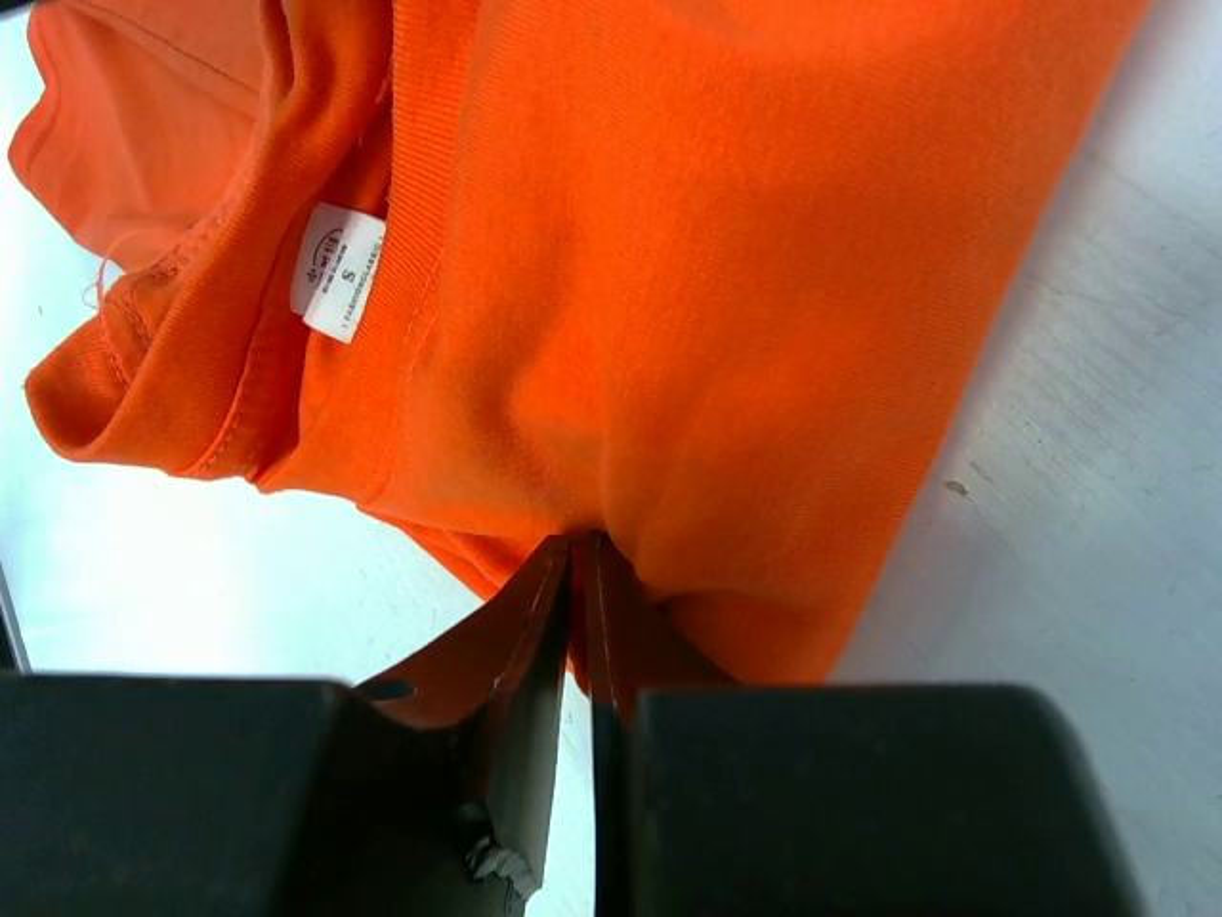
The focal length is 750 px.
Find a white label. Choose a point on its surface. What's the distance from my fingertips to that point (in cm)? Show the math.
Where the fingertips would meet: at (579, 553), depth ≈ 14.9 cm
White label: at (340, 243), depth ≈ 16.0 cm
Forward = object depth - fingertip depth = 16.0 - 14.9 = 1.1 cm
Right of the fingertips ≈ -5.2 cm
Down from the fingertips ≈ -6.5 cm
Straight-line distance = √(forward² + right² + down²) = √(1.1² + (-5.2)² + (-6.5)²) = 8.4 cm
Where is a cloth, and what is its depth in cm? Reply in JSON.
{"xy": [707, 239], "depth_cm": 10.4}
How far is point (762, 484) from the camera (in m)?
0.113
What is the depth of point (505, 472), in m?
0.138
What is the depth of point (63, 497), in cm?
40.8
